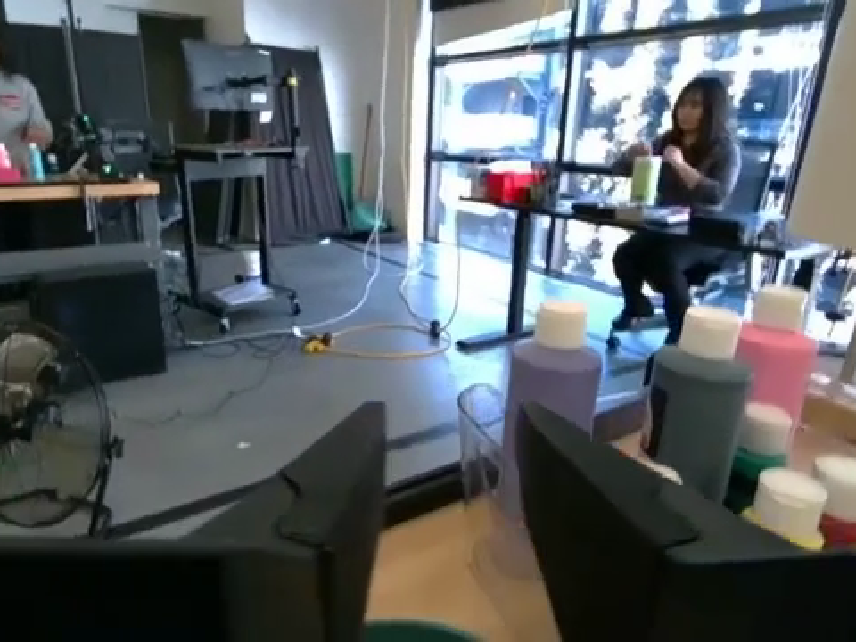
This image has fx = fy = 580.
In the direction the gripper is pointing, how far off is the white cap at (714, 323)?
about 186 millimetres
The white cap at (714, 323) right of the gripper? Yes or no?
yes
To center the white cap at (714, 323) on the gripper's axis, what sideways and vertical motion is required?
right: 155 millimetres; down: 45 millimetres
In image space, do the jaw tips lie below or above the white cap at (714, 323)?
below
